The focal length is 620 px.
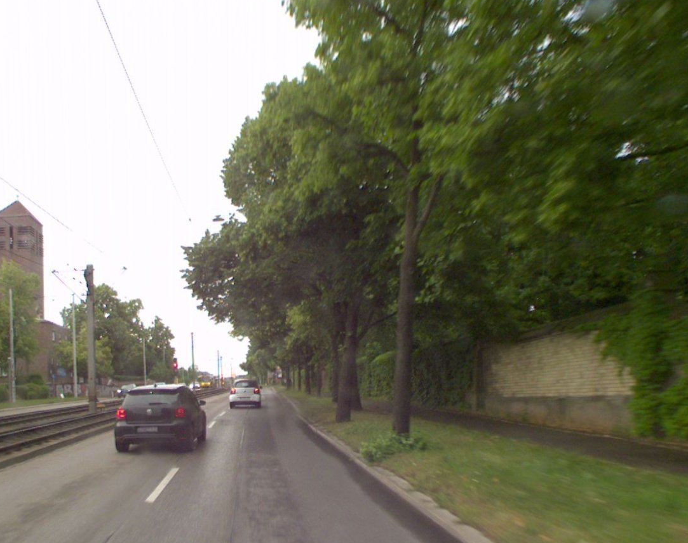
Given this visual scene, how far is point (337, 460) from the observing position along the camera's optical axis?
1114 centimetres

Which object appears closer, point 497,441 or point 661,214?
point 497,441

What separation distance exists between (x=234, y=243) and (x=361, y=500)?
12.2 m

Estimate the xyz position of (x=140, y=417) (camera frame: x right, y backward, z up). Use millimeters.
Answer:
(-3991, -11320, -2764)

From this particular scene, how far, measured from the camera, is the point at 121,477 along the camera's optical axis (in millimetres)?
8765

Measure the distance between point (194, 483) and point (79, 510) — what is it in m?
2.17

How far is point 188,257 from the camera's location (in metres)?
22.2

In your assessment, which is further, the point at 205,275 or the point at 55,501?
the point at 205,275

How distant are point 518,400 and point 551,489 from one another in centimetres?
1229

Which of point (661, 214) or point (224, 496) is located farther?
point (661, 214)

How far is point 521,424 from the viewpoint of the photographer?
16.9m

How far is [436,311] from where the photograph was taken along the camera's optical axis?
20.0m

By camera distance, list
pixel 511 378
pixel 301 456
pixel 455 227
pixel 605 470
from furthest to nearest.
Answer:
pixel 511 378 > pixel 455 227 > pixel 301 456 > pixel 605 470

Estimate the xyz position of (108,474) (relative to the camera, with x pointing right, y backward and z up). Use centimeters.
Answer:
(-381, -917, -320)

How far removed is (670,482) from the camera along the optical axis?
7.02 metres

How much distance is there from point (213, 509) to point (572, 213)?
5.75 m

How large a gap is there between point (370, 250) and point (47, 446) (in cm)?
1007

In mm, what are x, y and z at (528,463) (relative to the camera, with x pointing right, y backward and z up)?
(2362, -8294, -2487)

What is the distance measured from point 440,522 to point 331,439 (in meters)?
8.40

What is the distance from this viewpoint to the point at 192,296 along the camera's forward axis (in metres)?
21.9

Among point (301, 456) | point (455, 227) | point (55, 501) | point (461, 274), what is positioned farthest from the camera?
point (461, 274)

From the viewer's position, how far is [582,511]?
577 cm

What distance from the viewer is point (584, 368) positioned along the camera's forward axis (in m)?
15.3
